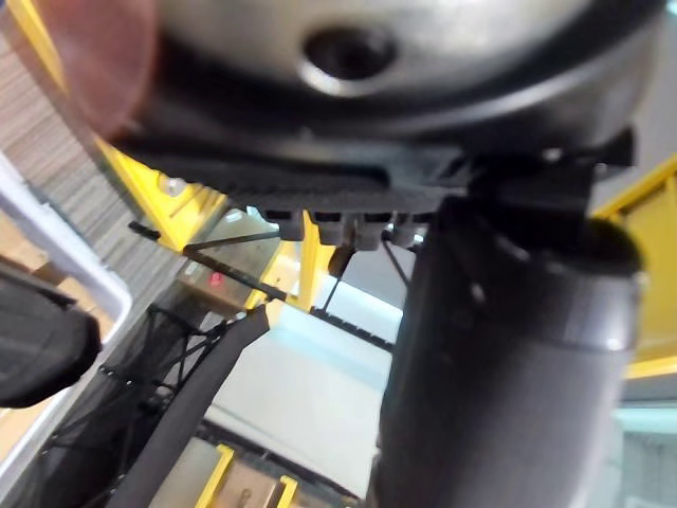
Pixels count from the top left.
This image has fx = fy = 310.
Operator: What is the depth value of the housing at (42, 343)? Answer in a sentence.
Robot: From the lens, the housing at (42, 343) is about 13.8 inches away.
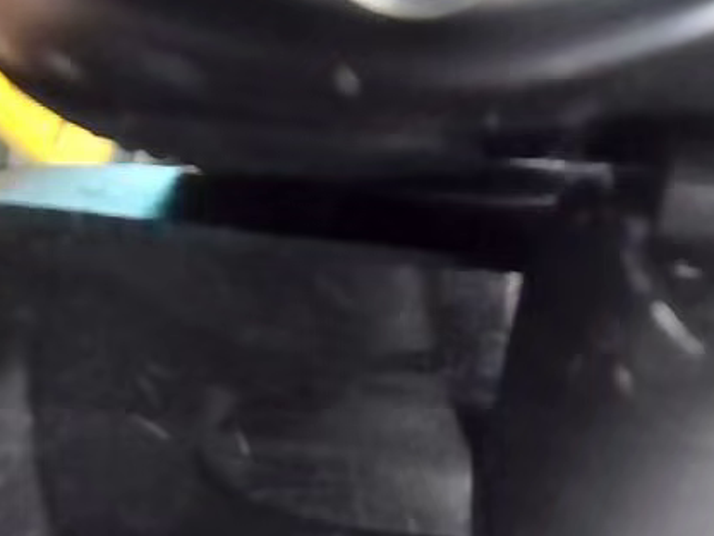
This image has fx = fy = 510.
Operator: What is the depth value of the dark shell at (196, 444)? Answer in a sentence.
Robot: From the lens, the dark shell at (196, 444) is about 4.4 inches away.
